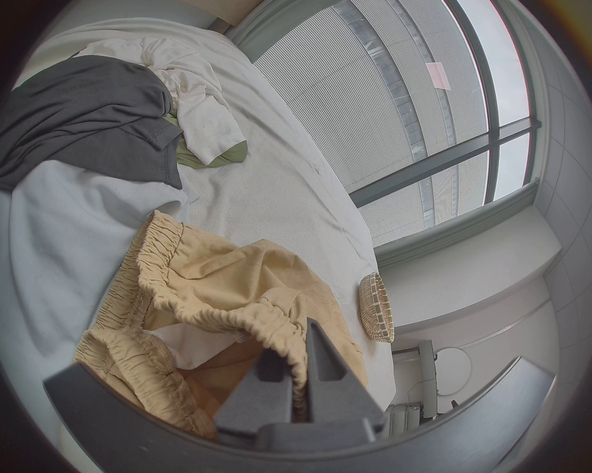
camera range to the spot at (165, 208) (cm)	12.6
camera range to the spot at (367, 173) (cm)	126.2
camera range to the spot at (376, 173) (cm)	125.4
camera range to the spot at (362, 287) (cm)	52.4
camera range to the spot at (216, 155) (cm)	21.2
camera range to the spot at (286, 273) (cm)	20.0
